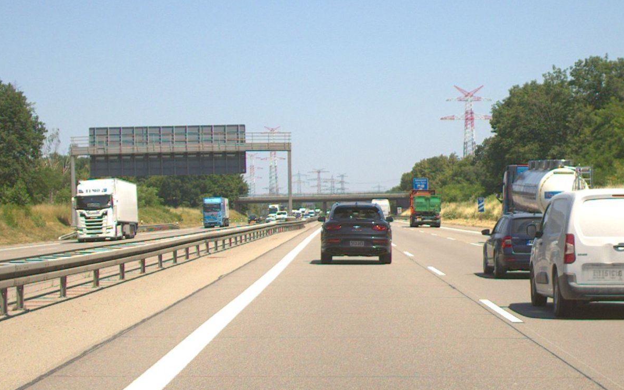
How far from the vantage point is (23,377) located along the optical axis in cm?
1600

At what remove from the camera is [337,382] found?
51.4 ft

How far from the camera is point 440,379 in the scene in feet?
52.4

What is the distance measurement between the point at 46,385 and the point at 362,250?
3292cm

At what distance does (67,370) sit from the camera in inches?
662

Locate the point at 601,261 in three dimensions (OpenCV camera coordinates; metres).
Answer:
(3.75, 0.85, 23.24)

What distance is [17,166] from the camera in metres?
62.8

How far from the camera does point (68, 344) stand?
19.8 metres

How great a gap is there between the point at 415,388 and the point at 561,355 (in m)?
3.82

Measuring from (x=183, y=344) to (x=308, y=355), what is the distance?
2.11 metres

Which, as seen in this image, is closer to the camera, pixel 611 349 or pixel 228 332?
pixel 611 349

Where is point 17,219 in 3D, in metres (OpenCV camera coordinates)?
(-10.21, 0.85, 62.43)

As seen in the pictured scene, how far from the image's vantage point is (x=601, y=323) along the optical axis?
23631mm

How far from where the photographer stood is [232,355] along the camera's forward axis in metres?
18.4

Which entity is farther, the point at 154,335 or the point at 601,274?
the point at 601,274

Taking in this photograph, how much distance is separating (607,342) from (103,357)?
5.93 m

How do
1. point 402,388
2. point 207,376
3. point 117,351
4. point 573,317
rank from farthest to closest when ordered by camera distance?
point 573,317
point 117,351
point 207,376
point 402,388

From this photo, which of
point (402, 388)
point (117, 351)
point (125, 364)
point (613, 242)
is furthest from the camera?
point (613, 242)

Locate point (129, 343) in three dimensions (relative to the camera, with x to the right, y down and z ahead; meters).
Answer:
(-2.01, 1.63, 19.89)

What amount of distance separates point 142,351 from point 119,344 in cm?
91

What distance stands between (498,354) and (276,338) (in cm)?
323

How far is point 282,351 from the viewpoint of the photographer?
63.0 feet

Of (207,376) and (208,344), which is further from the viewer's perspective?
(208,344)
